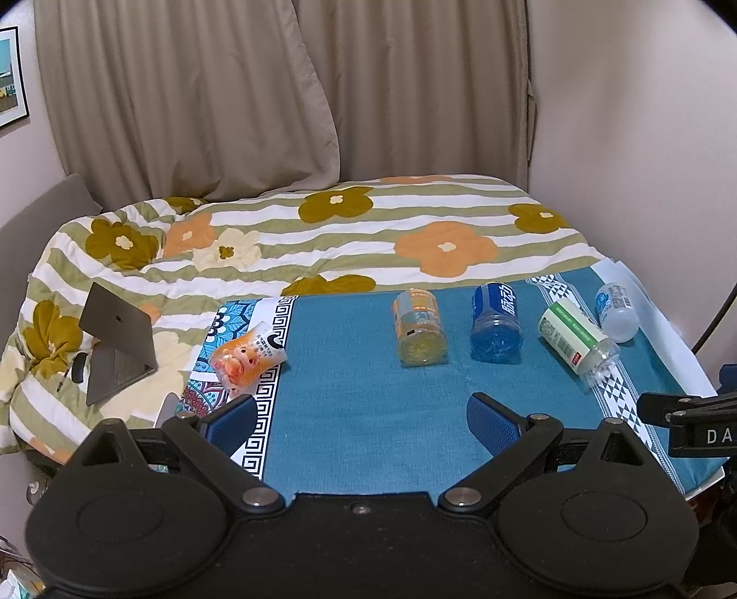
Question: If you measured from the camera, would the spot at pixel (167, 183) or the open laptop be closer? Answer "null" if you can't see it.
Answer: The open laptop.

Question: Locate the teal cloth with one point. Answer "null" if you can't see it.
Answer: (359, 415)

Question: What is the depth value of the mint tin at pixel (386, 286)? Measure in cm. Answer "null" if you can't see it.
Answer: null

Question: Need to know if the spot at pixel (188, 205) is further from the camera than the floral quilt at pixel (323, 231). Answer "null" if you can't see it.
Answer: Yes.

